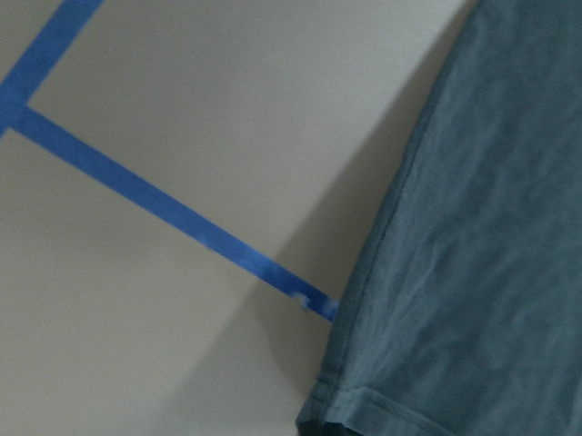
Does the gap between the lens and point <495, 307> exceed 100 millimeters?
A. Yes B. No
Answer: A.
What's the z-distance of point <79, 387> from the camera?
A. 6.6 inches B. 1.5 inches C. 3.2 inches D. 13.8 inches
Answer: A.
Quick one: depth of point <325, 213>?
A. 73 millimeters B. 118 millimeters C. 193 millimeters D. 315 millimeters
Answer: C.
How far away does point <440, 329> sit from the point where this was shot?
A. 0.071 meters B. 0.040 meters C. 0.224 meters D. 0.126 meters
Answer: C.
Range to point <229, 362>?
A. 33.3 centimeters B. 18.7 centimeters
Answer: B.
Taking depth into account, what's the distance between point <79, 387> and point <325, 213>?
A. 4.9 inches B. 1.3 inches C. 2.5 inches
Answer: A.
